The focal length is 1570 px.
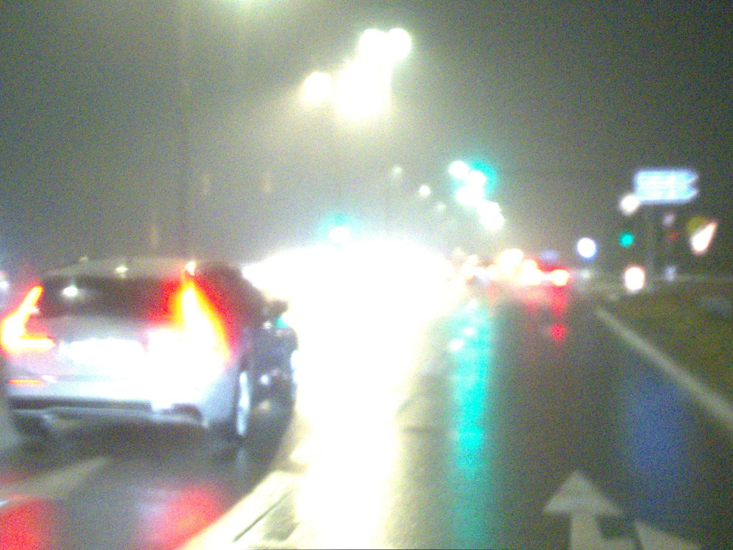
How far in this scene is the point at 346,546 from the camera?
838 cm

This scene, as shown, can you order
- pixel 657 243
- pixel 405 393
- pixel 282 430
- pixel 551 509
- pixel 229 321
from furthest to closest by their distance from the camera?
pixel 657 243 > pixel 405 393 > pixel 282 430 > pixel 229 321 > pixel 551 509

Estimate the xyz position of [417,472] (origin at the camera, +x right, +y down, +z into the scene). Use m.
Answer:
(0.36, 1.42, 11.32)

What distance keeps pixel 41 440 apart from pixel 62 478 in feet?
4.80

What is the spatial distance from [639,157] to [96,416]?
59.3 metres

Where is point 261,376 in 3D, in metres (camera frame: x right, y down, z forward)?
(-0.87, 0.83, 13.00)

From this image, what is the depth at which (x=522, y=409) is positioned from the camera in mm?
16529

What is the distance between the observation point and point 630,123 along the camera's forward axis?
68169mm

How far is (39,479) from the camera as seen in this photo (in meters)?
10.2

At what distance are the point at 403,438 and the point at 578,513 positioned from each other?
3958mm

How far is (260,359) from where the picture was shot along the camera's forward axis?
1265 centimetres

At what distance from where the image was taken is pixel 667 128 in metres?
68.0

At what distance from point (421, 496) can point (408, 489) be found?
385 mm

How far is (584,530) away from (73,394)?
3913 millimetres

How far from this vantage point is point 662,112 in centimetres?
6798

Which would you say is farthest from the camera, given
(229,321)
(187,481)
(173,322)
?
(229,321)

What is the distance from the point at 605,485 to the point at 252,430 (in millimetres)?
2640

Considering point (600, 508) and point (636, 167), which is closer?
point (600, 508)

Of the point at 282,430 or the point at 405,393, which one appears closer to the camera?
the point at 282,430

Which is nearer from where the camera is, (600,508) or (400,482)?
(600,508)

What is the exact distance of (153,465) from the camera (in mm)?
11093

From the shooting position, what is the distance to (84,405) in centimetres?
1103

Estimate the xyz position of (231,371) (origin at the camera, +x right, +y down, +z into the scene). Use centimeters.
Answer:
(-98, 69, 1141)
